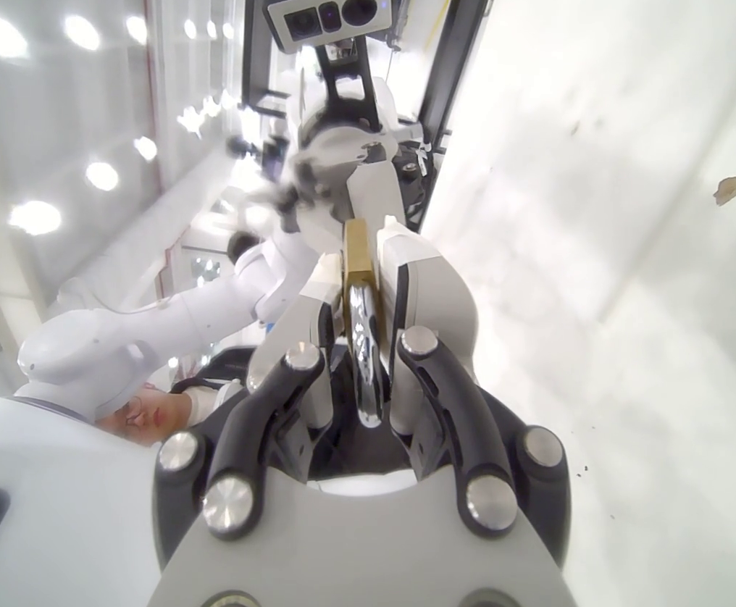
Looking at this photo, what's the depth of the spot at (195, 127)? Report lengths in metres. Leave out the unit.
4.81

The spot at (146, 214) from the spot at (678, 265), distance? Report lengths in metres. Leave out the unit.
5.35

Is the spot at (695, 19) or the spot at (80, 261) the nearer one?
spot at (695, 19)

